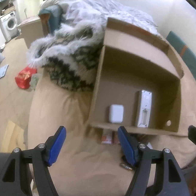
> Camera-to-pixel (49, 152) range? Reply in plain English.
The camera's distance to pixel (49, 152) comes out to 6.2 cm.
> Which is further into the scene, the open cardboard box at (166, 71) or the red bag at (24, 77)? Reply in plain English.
Checking the open cardboard box at (166, 71) against the red bag at (24, 77), the farther from the camera turns out to be the red bag.
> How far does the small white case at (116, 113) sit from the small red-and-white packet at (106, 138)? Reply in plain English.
The small white case at (116, 113) lies at a distance from the small red-and-white packet at (106, 138) of about 7.6 cm.
